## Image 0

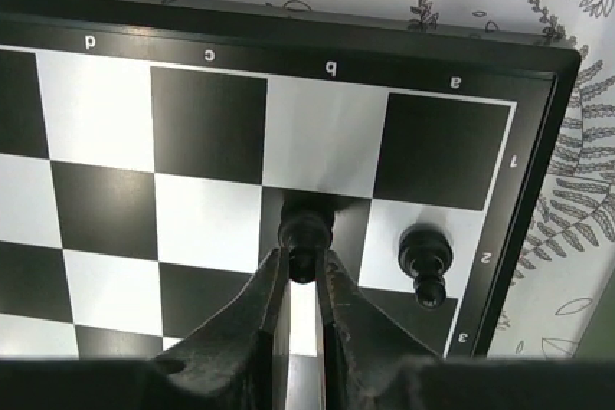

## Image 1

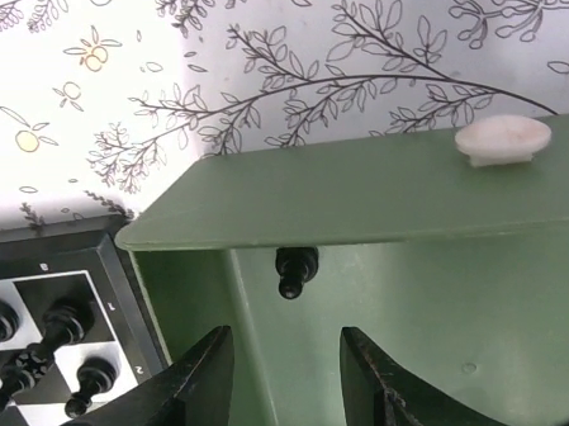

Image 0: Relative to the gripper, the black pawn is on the right.
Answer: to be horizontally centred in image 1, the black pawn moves right.
